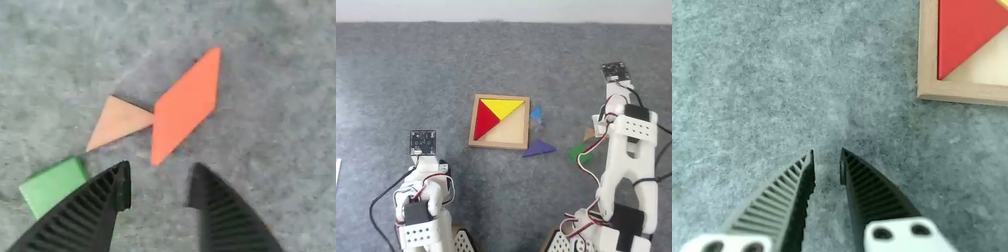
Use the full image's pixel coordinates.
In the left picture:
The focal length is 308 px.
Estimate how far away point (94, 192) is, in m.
0.110
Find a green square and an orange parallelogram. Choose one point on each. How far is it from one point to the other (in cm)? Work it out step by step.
Green square: at (54, 185), depth ≈ 17.5 cm
Orange parallelogram: at (186, 105), depth ≈ 17.7 cm
Gap in the image plane ≈ 8.8 cm
Depth gap = 17.7 - 17.5 = 0.2 cm
Straight-line distance = √(gap in the image plane² + depth gap²) = √(8.8² + 0.2²) = 8.8 cm
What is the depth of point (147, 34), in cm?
17.8
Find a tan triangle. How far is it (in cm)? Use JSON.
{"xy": [118, 124], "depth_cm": 18.1}
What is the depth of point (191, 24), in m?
0.179
